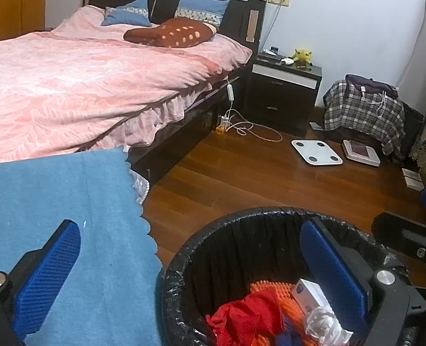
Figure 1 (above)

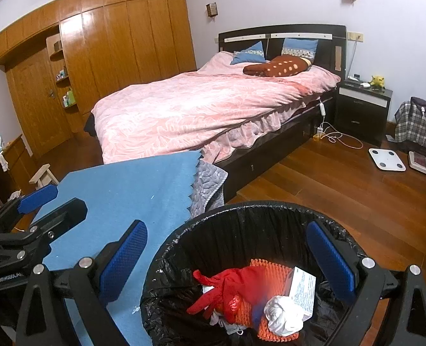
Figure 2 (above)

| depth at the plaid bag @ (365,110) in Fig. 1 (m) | 1.66 |
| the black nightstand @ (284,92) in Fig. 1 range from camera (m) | 1.72 |
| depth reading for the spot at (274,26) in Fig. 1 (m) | 1.84 |
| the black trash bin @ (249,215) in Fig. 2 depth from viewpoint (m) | 0.36 |
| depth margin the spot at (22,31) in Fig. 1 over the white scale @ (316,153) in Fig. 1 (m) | 0.71 |
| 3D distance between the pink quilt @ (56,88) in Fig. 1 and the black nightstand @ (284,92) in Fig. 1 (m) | 1.42 |
